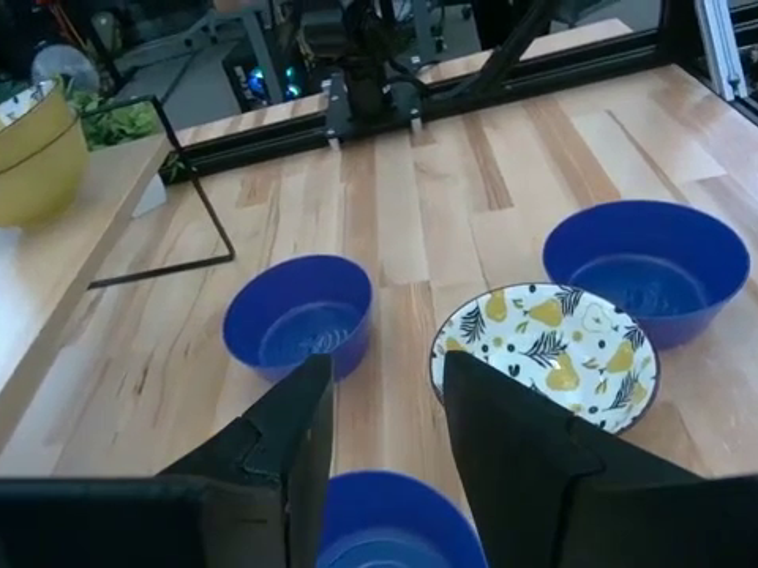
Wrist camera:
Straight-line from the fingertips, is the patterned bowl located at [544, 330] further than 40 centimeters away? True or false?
false

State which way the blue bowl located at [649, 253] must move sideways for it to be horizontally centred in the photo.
left

